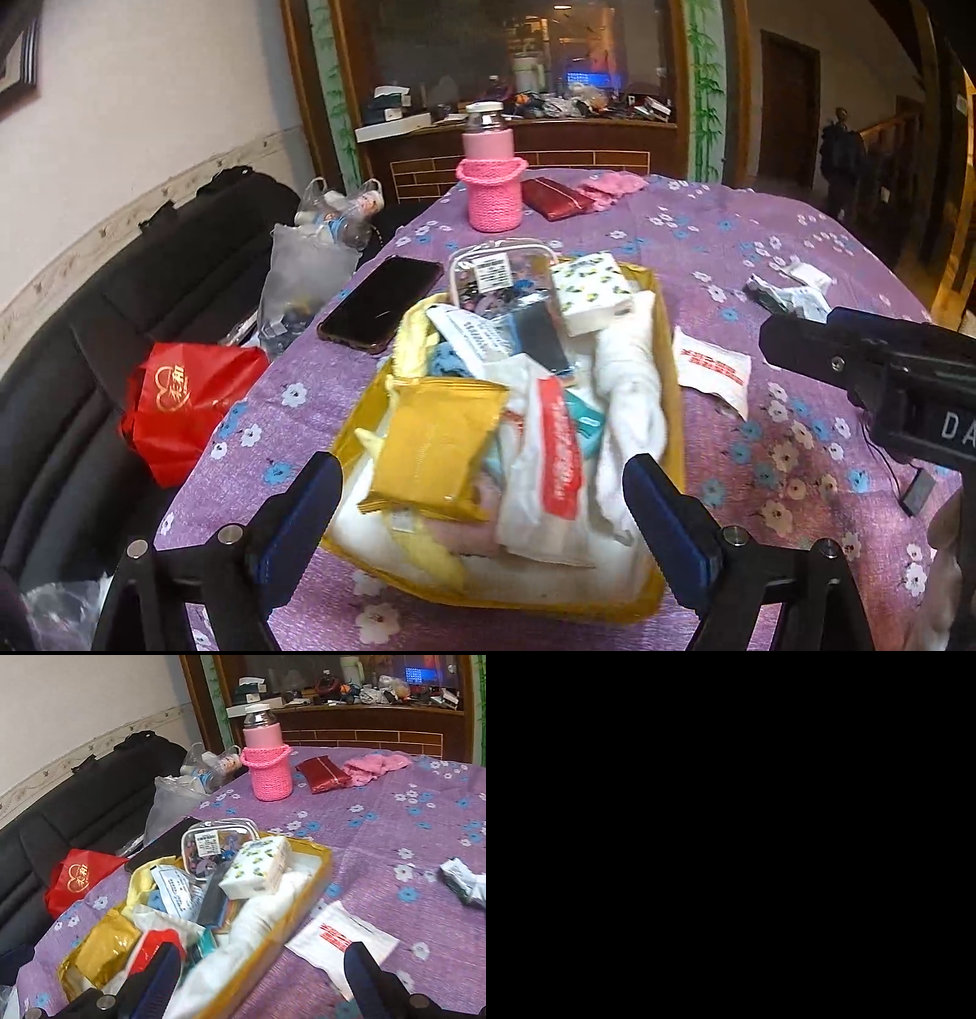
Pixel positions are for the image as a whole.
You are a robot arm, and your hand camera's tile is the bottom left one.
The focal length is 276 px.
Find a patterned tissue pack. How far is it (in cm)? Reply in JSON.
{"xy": [257, 871], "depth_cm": 25.3}
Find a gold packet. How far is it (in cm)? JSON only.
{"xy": [107, 951], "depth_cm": 20.9}
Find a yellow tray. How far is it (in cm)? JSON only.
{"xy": [314, 883], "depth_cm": 27.0}
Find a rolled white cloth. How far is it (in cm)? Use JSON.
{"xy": [264, 919], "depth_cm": 24.1}
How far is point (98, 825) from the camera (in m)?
1.071
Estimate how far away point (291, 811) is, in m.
0.474
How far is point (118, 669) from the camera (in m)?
1.123
